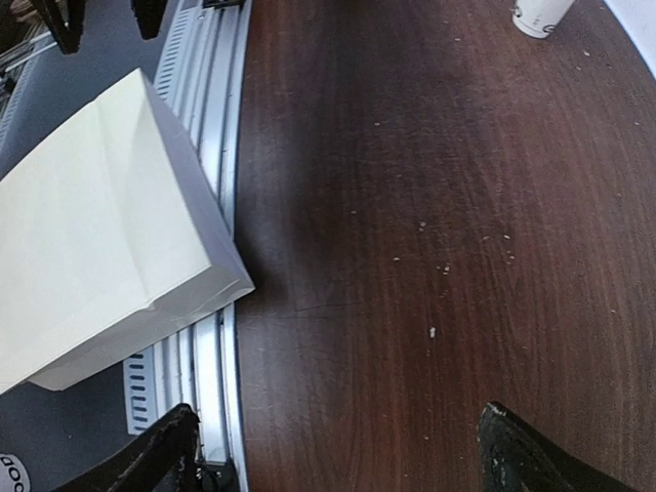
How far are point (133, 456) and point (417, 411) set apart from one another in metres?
0.277

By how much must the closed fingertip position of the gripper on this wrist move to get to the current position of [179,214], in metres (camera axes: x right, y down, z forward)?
(-0.104, -0.074, 0.125)

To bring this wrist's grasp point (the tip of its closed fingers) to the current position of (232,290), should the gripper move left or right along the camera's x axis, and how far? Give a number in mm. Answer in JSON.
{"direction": "left", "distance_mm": 85}

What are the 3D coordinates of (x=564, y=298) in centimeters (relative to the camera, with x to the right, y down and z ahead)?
(24.1, 5.7, 30.5)

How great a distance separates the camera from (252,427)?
286 millimetres

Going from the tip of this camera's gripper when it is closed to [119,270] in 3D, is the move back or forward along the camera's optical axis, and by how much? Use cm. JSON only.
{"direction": "forward", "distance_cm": 11.8}

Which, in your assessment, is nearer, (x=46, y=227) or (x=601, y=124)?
(x=46, y=227)

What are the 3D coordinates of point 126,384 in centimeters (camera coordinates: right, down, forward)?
(-21.3, 14.6, 29.5)

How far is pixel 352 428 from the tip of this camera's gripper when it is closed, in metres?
0.223

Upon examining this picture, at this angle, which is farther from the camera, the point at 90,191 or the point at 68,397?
the point at 68,397

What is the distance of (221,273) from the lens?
9.08 inches

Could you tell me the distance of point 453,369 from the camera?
0.294 meters

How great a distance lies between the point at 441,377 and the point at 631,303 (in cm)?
25.5

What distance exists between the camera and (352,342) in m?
0.305

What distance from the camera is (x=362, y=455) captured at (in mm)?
276

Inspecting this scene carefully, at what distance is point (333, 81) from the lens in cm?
38.1

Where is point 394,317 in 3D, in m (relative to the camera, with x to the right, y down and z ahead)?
(0.056, 0.067, 0.310)

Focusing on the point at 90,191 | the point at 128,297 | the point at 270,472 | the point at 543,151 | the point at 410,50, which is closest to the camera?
the point at 128,297

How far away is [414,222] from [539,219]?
14.2 cm

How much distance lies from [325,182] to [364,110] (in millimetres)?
100

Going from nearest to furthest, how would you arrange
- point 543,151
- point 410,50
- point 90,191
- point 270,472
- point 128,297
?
point 128,297
point 90,191
point 270,472
point 543,151
point 410,50

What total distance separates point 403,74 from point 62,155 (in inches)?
14.93

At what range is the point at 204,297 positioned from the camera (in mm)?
255

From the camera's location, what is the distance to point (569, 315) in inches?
11.81

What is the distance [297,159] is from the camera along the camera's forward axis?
1.165ft

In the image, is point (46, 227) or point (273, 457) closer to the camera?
point (46, 227)

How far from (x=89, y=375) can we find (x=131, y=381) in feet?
0.174
